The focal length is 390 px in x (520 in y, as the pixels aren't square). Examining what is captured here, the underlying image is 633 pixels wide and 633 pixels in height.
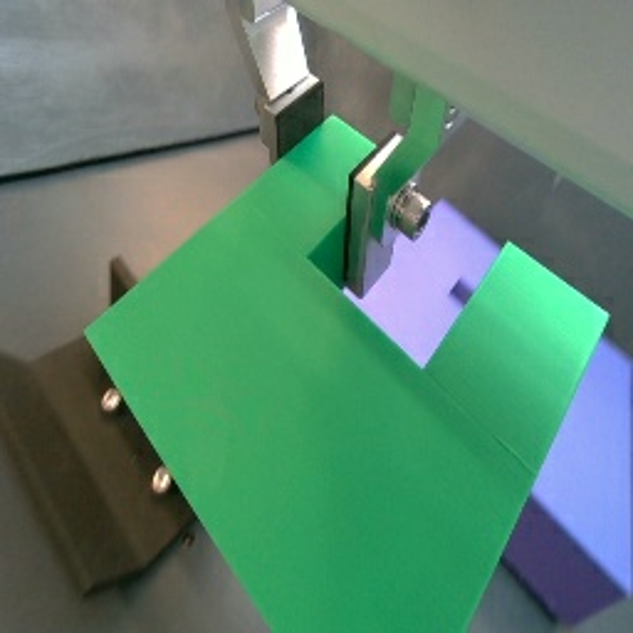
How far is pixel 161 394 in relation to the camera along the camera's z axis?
9.5cm

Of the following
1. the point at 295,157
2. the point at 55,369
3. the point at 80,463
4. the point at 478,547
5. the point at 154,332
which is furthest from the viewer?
the point at 55,369

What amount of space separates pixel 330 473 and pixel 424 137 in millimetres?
71

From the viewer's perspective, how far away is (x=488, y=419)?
0.293 ft

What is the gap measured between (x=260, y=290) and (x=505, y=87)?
6.8cm

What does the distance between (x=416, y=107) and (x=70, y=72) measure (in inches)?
14.51

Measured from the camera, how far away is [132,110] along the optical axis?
38.8 centimetres

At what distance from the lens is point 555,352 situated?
0.096m

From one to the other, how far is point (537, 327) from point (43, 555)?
226mm

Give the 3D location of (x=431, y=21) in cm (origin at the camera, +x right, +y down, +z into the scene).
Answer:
(2.1, -3.8, 6.6)

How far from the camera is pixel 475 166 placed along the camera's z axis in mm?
502

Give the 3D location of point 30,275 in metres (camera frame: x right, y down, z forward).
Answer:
(-0.199, -0.022, 0.273)

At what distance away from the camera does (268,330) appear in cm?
10.2

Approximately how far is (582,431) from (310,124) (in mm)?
290

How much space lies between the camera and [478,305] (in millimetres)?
103

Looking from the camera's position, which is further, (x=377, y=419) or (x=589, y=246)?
(x=589, y=246)

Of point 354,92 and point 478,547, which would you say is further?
point 354,92

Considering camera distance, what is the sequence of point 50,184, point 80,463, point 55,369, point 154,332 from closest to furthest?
point 154,332 < point 80,463 < point 55,369 < point 50,184

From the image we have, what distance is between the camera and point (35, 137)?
32.5 cm

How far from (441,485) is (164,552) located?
176 millimetres

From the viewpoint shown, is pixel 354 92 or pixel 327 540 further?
pixel 354 92

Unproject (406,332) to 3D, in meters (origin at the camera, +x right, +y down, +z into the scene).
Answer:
(0.073, 0.009, 0.290)

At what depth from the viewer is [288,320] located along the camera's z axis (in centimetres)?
10.3
